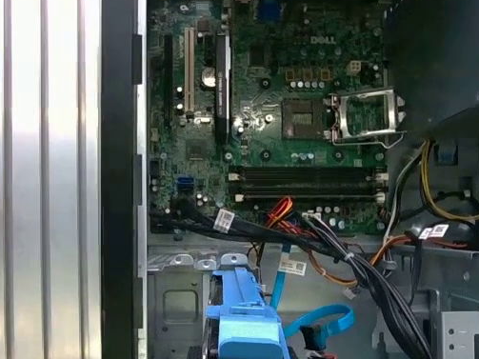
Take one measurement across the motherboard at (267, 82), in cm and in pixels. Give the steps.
Real span ≈ 20.9 cm
Edge pixels: (266, 212), (268, 7)
Span in pixels = sqrt((268 - 266)^2 + (212 - 7)^2) = 205 px
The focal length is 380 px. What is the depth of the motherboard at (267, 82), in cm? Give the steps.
Depth = focal length * real span / span in pixels = 380 * 20.9 / 205 = 38.7 cm
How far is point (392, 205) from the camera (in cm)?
38.5
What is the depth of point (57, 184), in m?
0.40
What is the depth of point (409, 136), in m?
0.36
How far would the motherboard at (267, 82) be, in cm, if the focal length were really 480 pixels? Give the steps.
Depth = focal length * real span / span in pixels = 480 * 20.9 / 205 = 48.9 cm
